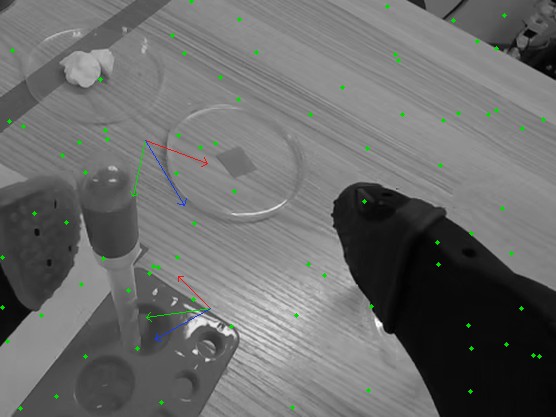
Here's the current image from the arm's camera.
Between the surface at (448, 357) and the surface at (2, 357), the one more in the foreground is the surface at (448, 357).
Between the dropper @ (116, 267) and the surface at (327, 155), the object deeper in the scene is the surface at (327, 155).
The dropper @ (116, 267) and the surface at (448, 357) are 3.1 in apart.
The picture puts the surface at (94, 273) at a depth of 9.6 in.
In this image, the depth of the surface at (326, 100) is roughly 14.4 in.
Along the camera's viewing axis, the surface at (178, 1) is 14.8 in out.
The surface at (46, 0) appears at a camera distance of 13.1 in.
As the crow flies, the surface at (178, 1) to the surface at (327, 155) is 7.2 in.
